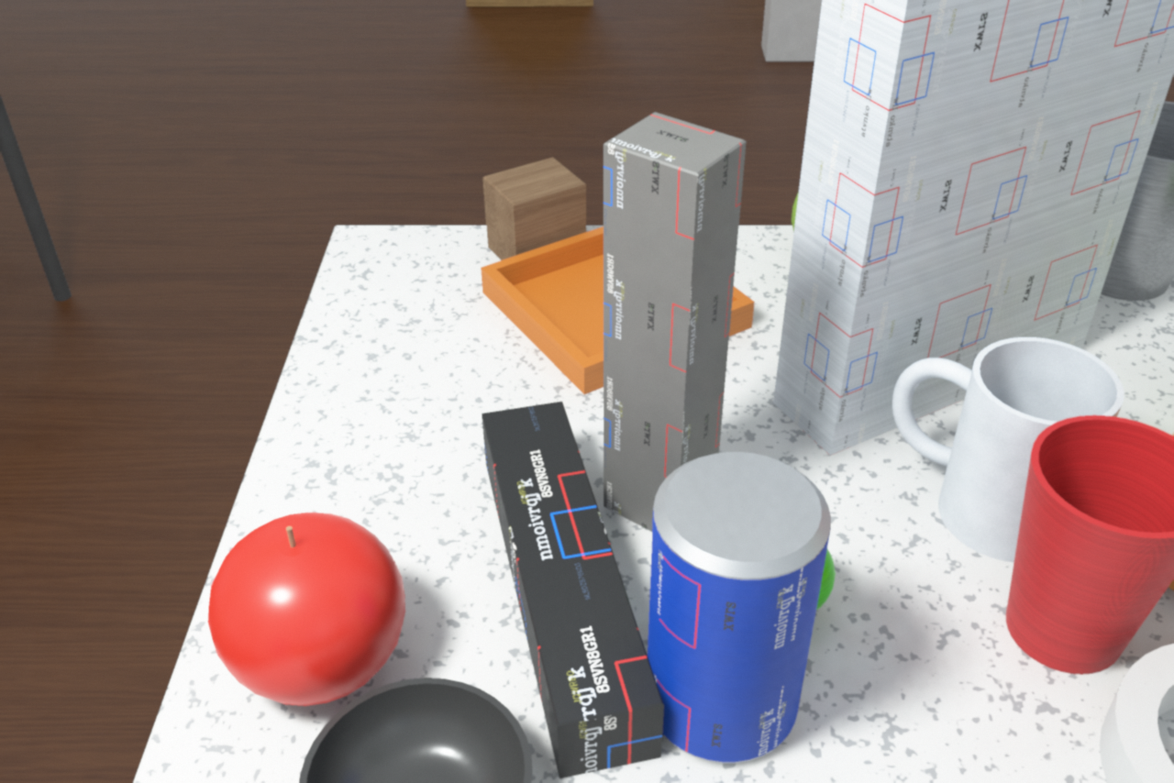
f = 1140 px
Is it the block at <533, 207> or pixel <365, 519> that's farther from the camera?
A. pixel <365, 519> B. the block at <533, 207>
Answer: B
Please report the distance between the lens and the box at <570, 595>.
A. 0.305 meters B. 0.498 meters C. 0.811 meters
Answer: B
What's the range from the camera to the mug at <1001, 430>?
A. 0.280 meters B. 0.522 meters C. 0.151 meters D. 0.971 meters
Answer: B
